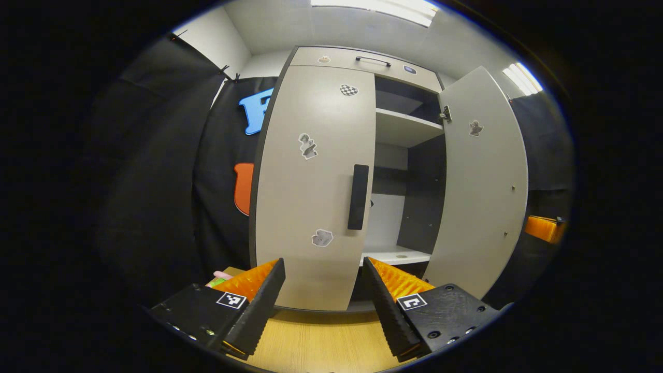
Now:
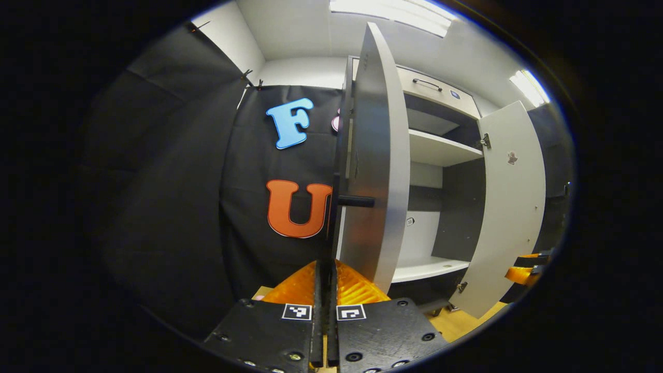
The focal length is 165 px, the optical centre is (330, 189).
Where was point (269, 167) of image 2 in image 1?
[237, 151]
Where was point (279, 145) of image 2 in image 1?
[248, 131]
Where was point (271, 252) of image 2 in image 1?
[237, 231]
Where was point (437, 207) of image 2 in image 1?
[401, 191]
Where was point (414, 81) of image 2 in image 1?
[357, 58]
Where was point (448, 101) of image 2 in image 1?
[400, 76]
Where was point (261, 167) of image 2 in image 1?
[231, 152]
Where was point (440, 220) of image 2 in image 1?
[405, 205]
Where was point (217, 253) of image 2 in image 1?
[190, 232]
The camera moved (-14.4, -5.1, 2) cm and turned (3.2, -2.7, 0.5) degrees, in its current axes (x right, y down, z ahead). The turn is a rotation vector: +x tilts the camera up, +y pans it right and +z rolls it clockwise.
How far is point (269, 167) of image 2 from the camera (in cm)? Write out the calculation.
Same point in image 1: (237, 151)
Lens distortion: too large to triangulate
Depth by eye: about 71.3 cm
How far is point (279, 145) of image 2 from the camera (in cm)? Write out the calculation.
Same point in image 1: (248, 131)
Lens distortion: too large to triangulate
Depth by eye: about 72.9 cm
